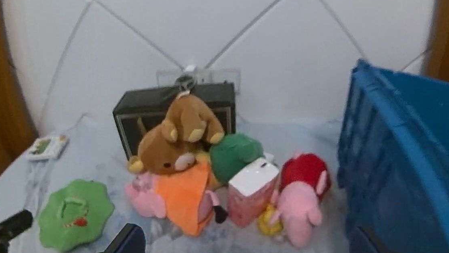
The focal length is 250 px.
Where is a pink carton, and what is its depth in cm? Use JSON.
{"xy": [253, 197], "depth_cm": 41.3}
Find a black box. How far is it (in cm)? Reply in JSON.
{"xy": [132, 116], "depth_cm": 48.1}
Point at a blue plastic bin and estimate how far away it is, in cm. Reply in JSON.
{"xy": [434, 185], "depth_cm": 16.7}
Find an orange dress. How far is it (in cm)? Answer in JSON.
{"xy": [180, 201], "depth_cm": 43.4}
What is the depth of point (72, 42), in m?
0.566
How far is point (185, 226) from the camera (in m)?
0.423
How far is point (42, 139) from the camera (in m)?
0.716
